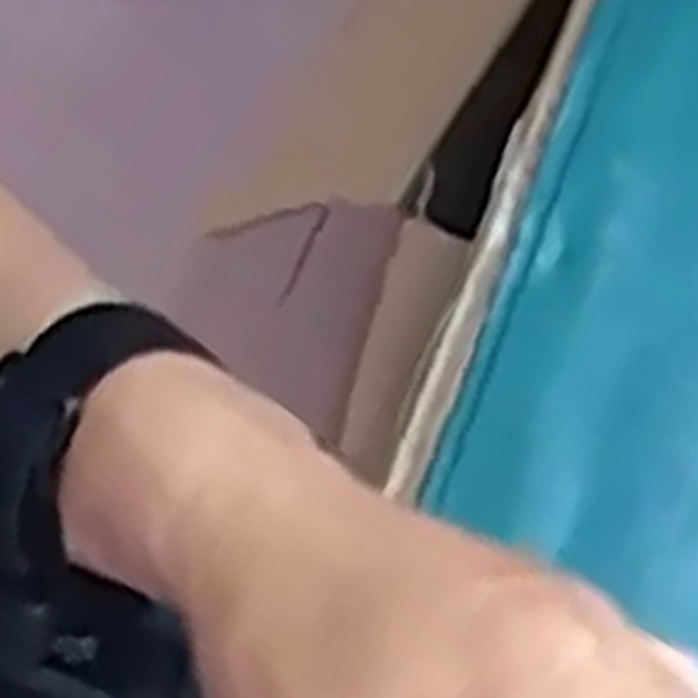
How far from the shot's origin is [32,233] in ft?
1.461

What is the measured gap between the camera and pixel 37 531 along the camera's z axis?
40.2 centimetres

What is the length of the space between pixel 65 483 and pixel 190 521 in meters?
0.038

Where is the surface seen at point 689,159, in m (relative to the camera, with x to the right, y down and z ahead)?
(0.102, -0.057, 0.527)

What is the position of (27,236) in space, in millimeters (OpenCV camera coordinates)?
(-80, -28, 444)

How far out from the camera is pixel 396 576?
0.355 metres

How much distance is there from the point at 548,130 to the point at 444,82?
1979 mm

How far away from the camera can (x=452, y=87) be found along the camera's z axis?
2.463m

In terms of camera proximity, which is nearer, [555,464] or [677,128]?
[555,464]

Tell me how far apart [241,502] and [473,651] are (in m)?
0.060

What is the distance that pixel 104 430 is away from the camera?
38.7cm

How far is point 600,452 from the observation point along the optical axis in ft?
1.533

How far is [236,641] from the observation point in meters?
0.356

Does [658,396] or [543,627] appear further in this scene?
[658,396]

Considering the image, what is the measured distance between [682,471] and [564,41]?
154 mm

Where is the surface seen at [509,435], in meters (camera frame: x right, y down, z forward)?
(0.044, 0.023, 0.485)

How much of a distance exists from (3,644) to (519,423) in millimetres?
151

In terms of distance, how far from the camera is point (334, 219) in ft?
3.802

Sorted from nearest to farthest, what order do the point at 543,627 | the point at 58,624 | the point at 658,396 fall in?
1. the point at 543,627
2. the point at 58,624
3. the point at 658,396

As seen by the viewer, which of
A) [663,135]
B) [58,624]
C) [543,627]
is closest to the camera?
[543,627]

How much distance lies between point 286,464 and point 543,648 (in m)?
0.071

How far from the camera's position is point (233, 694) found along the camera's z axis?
358mm
